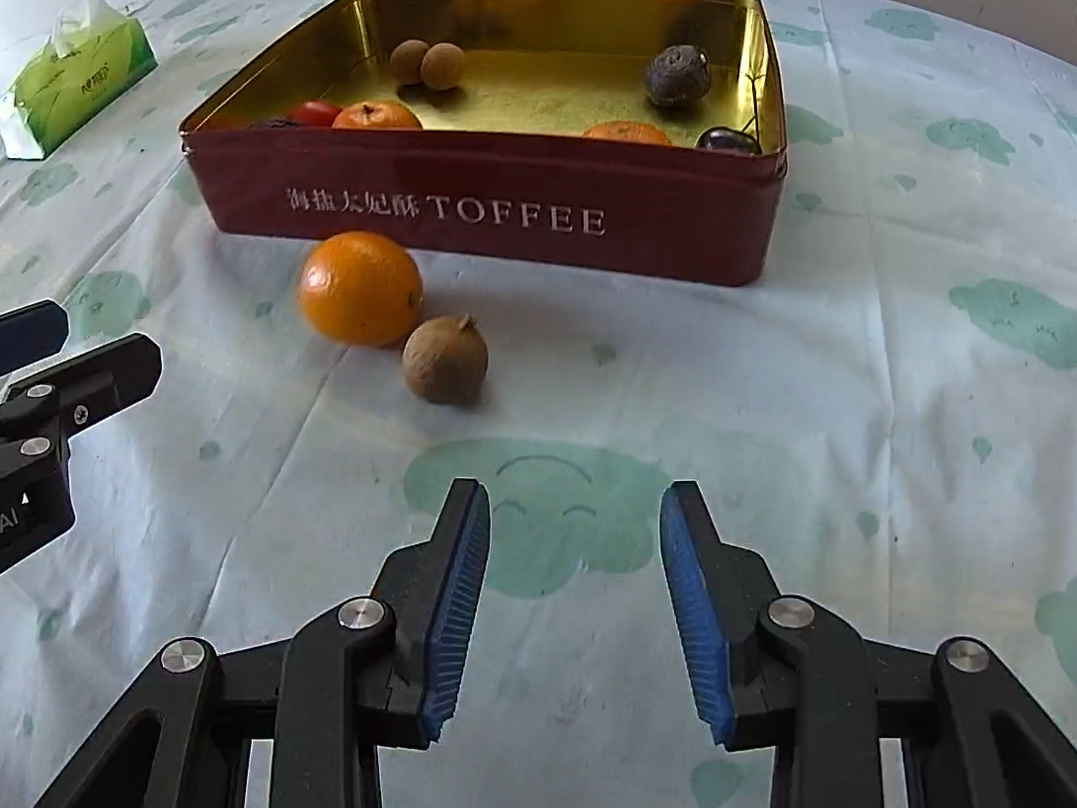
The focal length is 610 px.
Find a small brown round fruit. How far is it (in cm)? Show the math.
Pixel: (447, 356)
Edges: (445, 317), (445, 403)
Size in the image = 403 - 317 = 86 px
Actual size: about 2.4 cm
Depth = focal length * actual size / size in the image = 610 * 2.4 / 86 = 17.0 cm
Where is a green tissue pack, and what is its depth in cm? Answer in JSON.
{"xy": [96, 52], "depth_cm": 32.2}
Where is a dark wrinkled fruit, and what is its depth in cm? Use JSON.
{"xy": [677, 75], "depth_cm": 26.7}
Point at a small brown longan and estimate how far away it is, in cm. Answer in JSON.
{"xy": [409, 57], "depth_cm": 29.7}
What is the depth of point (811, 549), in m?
0.142
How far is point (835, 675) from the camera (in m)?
0.062
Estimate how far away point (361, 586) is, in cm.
13.9
